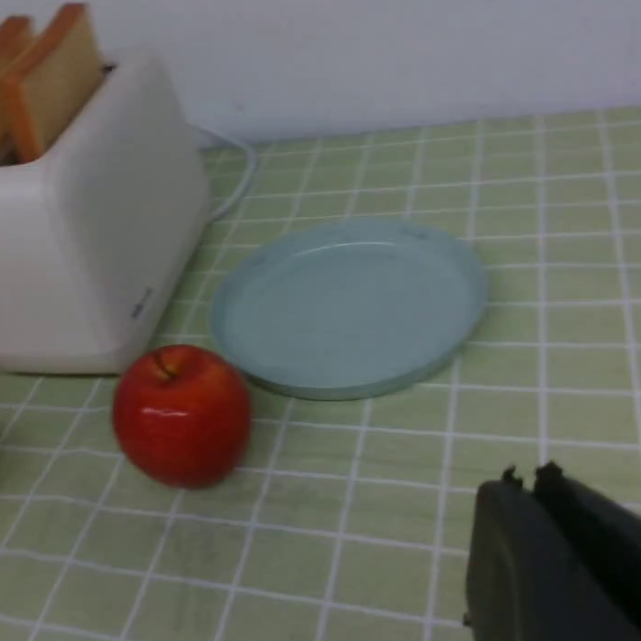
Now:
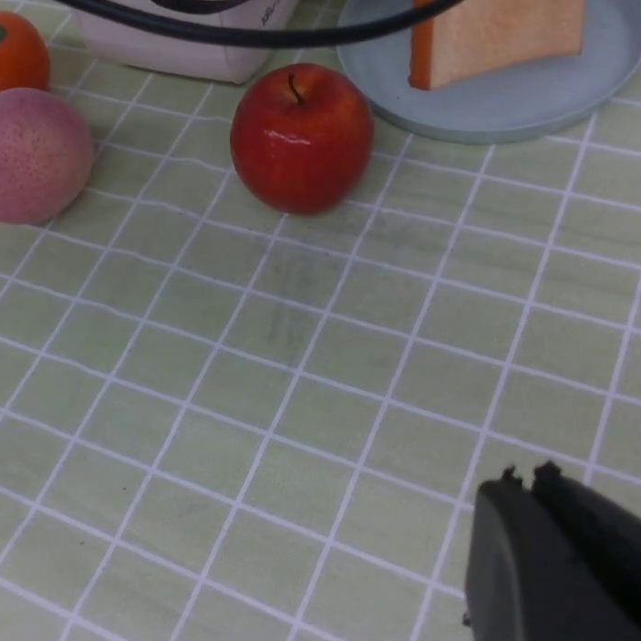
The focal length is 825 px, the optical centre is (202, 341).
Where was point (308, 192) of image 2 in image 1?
[195, 464]
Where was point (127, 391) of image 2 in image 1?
out of view
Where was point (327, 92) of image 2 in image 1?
[195, 366]
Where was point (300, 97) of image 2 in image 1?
[170, 373]
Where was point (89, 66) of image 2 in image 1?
out of view
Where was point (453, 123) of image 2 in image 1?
[330, 383]
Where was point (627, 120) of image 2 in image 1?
[489, 360]
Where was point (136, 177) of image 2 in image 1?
[28, 474]
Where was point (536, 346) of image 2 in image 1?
[451, 592]
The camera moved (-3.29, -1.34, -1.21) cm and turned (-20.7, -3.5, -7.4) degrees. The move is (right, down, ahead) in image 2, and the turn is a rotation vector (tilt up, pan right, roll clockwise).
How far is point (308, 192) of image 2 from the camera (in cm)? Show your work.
Same point in image 1: (195, 464)
Lens distortion: small
With the camera's turn undone = (195, 464) rotated by (20.7, 3.5, 7.4) degrees = (250, 164)
Shift in x = 250 − 308 = -58 px
Pixels from centre = 250 − 202 = 48 px
Depth = (focal length × move right − pixels from centre × move ahead) / shift = (825 × (-3.29) − 48 × (-1.21)) / (-58) = (-2714.25 − (-58.08)) / (-58) = -2656.17 / (-58) = 45.8 cm
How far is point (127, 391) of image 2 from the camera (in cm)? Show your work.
Same point in image 1: out of view, so can't triangulate
Estimated depth ≈ 45.2 cm
